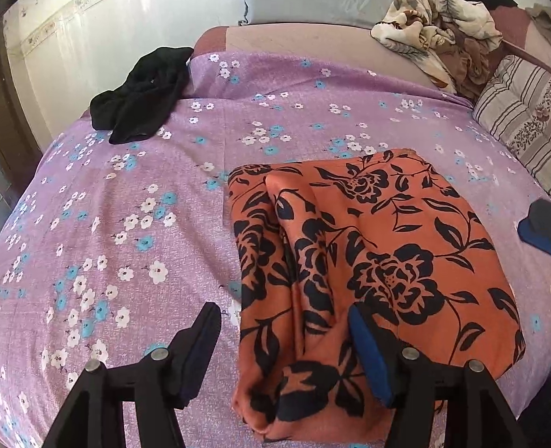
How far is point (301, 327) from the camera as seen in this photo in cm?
12.1

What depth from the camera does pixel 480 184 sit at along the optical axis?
0.307 m

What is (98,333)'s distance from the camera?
16.8cm

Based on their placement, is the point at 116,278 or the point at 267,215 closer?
the point at 267,215

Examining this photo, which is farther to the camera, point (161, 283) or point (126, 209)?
point (126, 209)

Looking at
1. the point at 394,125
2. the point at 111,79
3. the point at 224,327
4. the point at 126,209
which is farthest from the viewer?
the point at 111,79

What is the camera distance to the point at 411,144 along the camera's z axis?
14.97 inches

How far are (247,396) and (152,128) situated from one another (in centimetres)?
51.4

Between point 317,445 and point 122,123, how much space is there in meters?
0.613

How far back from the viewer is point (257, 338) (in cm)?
11.5

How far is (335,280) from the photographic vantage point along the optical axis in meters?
0.150

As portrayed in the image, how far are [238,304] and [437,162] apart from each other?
391mm

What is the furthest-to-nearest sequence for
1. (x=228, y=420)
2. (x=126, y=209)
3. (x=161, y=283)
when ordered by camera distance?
(x=126, y=209), (x=161, y=283), (x=228, y=420)

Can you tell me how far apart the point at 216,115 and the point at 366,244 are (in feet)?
1.359

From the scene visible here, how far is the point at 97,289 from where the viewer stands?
200 mm

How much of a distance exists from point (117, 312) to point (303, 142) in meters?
0.347

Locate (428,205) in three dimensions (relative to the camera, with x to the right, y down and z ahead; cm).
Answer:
(14.1, -2.0, 19.1)

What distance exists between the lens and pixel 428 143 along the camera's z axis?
386 millimetres

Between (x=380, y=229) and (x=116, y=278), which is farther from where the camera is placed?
(x=116, y=278)

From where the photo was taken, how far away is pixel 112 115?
0.427 metres

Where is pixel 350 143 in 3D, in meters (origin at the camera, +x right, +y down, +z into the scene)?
(0.123, -0.136, 0.375)

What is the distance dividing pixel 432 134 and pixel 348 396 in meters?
0.528

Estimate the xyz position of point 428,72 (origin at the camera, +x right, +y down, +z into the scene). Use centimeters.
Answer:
(43.6, -45.7, 50.1)
